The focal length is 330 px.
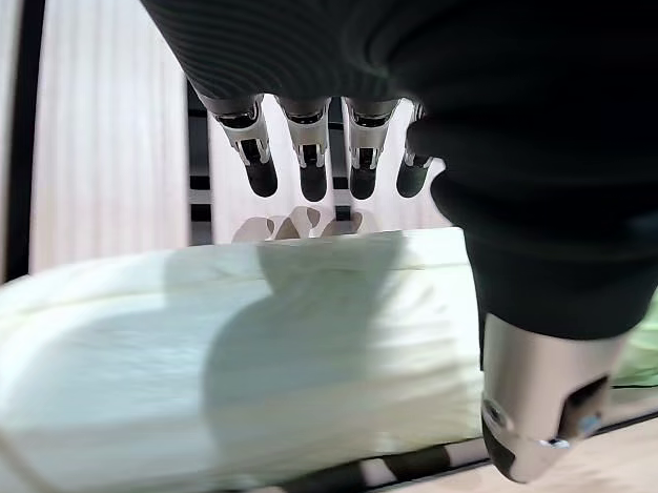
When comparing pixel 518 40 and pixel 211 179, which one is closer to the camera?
pixel 518 40

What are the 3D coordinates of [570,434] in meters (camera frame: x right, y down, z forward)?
(0.052, 0.041, 0.067)

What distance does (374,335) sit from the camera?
13.5cm

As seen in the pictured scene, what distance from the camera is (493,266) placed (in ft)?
0.196

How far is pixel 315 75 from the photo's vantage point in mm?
78

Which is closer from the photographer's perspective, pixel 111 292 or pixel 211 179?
pixel 111 292

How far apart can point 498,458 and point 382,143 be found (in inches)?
4.88

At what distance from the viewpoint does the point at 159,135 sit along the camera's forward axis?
0.602 ft

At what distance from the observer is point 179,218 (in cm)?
17.7

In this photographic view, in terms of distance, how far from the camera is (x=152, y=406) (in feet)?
0.398

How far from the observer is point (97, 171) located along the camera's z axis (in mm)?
174

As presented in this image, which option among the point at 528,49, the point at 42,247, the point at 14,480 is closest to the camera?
the point at 528,49

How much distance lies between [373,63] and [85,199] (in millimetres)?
169

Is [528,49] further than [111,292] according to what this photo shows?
No

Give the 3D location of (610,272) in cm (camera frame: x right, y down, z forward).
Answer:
(4.3, 0.4, 4.9)

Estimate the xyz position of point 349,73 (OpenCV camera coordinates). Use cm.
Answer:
(0.5, -3.9, 7.6)

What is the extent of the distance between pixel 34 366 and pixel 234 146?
0.103 meters

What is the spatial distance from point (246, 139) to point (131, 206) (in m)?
0.082

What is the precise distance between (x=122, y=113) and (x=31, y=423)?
148 mm

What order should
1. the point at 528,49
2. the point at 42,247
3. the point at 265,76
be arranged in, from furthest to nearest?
the point at 42,247 → the point at 265,76 → the point at 528,49

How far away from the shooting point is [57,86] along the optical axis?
17.7 centimetres

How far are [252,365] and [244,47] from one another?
4.18 inches

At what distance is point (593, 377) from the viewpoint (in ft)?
0.197
